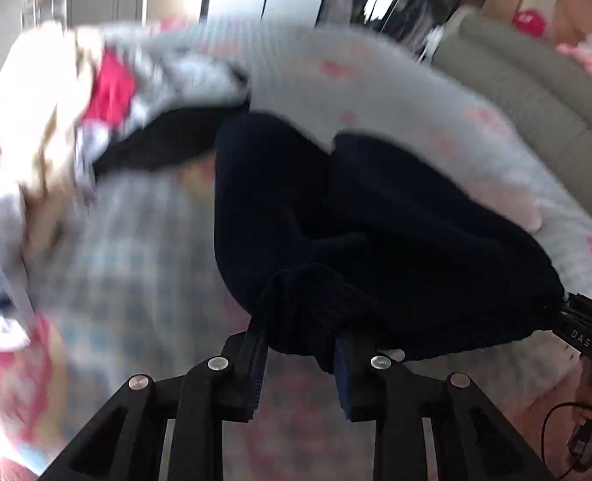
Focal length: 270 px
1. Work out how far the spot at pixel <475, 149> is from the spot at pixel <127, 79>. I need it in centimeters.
Approximately 73.5 centimeters
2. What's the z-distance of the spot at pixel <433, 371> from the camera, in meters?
Approximately 0.198 meters
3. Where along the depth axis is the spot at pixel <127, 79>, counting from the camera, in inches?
Approximately 10.1 inches
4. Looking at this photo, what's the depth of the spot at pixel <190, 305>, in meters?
Approximately 0.191 meters
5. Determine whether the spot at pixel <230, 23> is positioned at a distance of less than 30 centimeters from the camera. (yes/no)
No
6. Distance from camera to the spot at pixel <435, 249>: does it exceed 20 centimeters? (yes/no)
No
